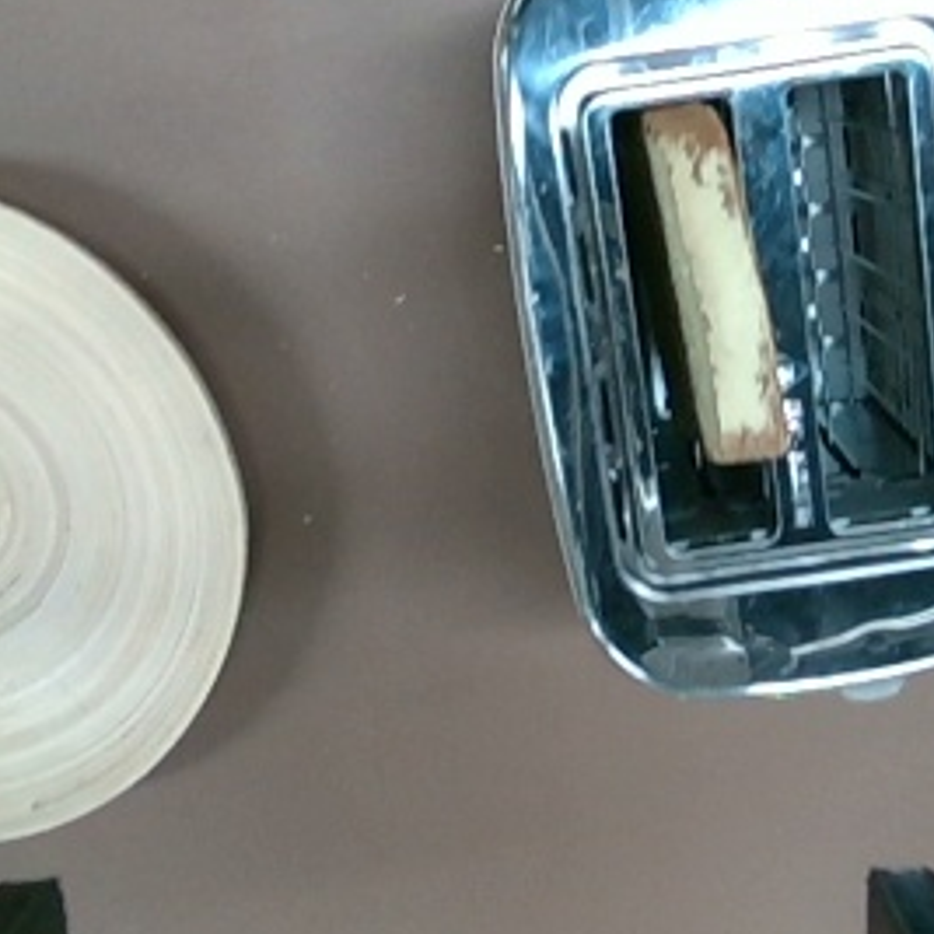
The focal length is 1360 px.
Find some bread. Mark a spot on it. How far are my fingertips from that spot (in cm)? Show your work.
Where the fingertips would meet: at (471, 897), depth ≈ 16.4 cm
Bread: at (715, 274), depth ≈ 36.6 cm
Ahead = object depth - fingertip depth = 36.6 - 16.4 = 20.2 cm
Right of the fingertips ≈ 5.3 cm
Down from the fingertips ≈ -9.5 cm
Total distance = √(ahead² + right² + down²) = √(20.2² + 5.3² + (-9.5)²) = 22.9 cm
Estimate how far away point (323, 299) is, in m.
0.594
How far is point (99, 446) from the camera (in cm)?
57.5
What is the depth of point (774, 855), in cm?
65.5
